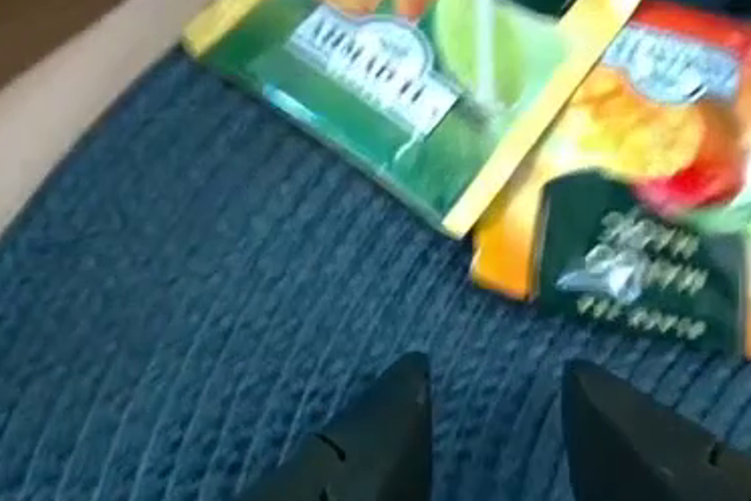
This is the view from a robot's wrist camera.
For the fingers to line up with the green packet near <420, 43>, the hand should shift 1.5 centimeters to the left.
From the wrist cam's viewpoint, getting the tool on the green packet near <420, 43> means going up.
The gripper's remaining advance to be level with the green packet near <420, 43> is 3.8 centimeters.
